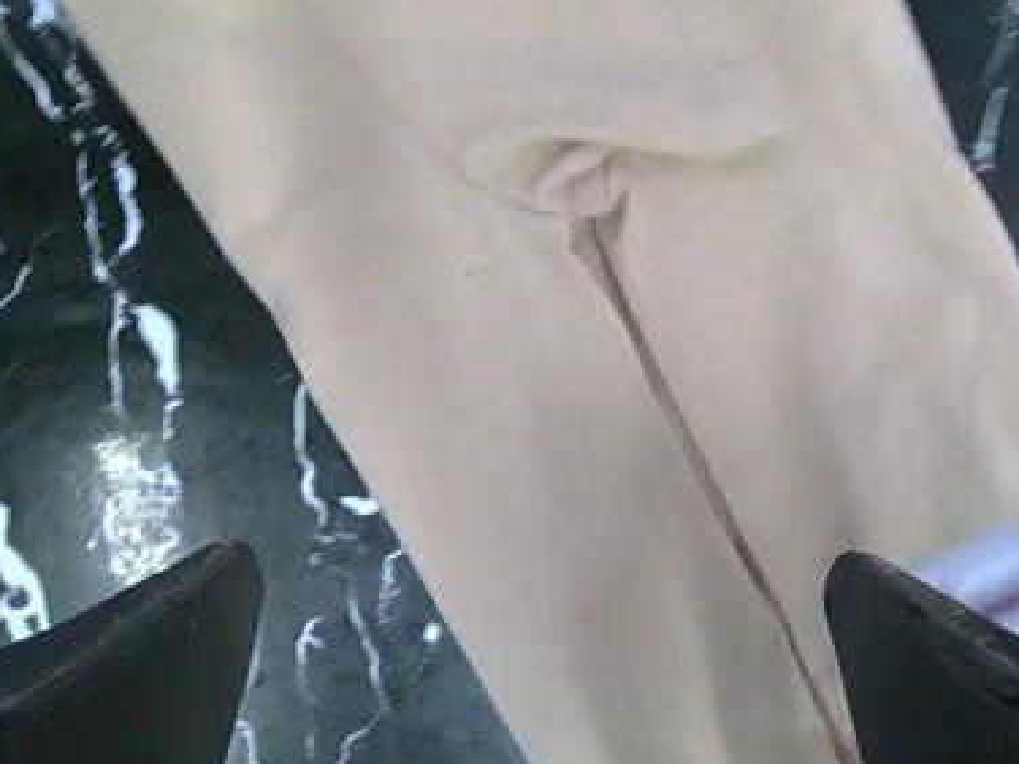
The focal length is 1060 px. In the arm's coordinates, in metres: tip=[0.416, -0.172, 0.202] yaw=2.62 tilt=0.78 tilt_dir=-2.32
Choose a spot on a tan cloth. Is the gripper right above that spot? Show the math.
Tan cloth: at (532, 77)
Where the gripper would land: (421, 437)
Offset right in the picture ≈ 0.033 m
Offset up in the picture ≈ 0.108 m
Picture right, in the arm's axes = (cos(yaw), sin(yaw)) = (cos(2.62), sin(2.62)) = (-0.867, 0.498)
Picture up, in the arm's axes = (-sin(yaw), cos(yaw)) = (-0.498, -0.867)
Move = offset right × picture right + offset up × picture up = 0.033 × (-0.867, 0.498) + 0.108 × (-0.498, -0.867) = (-0.082, -0.077) m
Goal = tip + move = (0.416, -0.172) + (-0.082, -0.077) = (0.334, -0.249) m
Length of the move = √((-0.082)² + (-0.077)²) = 0.112 m
Lined up (within 0.02 m)? 0.112 ≥ 0.02, so no
